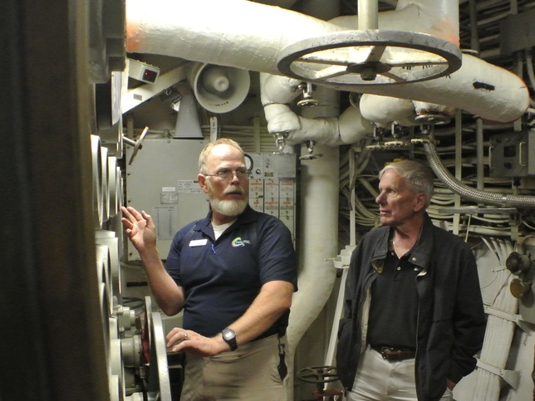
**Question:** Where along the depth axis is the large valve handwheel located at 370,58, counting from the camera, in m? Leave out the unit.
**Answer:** 1.178

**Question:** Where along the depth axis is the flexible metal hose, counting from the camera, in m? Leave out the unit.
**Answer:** 2.193

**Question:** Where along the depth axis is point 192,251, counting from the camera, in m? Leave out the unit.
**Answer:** 1.857

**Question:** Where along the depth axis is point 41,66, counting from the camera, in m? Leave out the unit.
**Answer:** 0.475

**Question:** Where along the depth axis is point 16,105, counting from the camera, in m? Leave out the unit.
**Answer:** 0.474

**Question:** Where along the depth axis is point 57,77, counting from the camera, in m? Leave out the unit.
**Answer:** 0.478

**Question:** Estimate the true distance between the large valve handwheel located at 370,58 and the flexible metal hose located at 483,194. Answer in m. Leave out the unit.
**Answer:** 1.181

